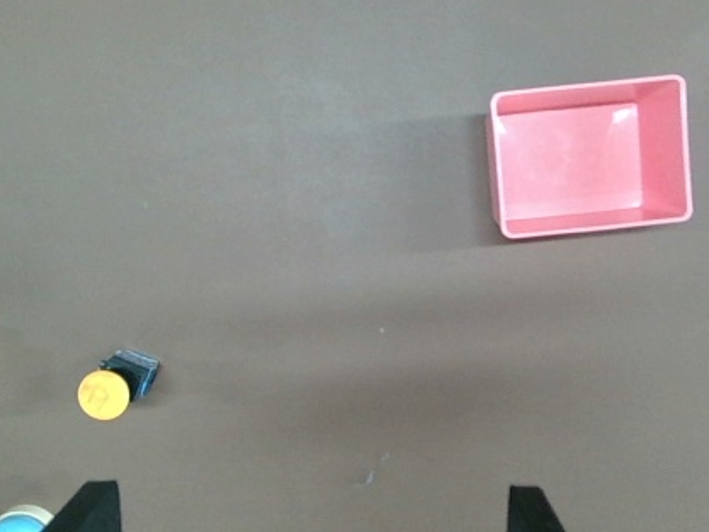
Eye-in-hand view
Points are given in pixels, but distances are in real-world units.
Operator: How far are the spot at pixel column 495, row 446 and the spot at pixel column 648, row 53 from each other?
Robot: 36.2 centimeters.
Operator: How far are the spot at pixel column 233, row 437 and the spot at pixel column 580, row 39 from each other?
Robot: 45.4 centimeters.
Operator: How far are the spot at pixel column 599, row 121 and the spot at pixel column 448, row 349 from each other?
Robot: 23.3 centimeters.
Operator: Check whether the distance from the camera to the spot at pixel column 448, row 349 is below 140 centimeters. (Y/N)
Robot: Y.
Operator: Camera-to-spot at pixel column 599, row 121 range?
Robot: 55.0 centimeters.
